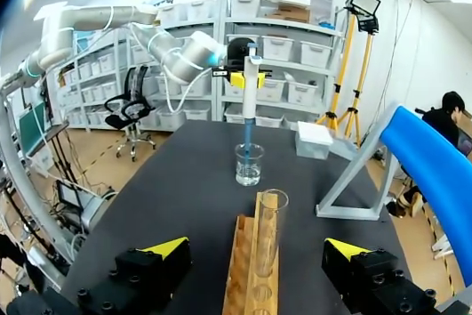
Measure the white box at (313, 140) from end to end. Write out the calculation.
Real size ≈ 11.2 cm
Edges: (295, 138), (332, 143)
Apparent size = √((332 - 295)² + (143 - 138)²) = 37 px
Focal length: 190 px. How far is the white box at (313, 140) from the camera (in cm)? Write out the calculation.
Depth = focal length · real size / apparent size = 190 · 11.2 / 37 = 57.5 cm
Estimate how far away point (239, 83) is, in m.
0.31
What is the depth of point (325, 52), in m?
1.37
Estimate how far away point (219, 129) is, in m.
0.68
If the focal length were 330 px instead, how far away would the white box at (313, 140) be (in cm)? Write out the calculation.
Depth = focal length · real size / apparent size = 330 · 11.2 / 37 = 99.9 cm
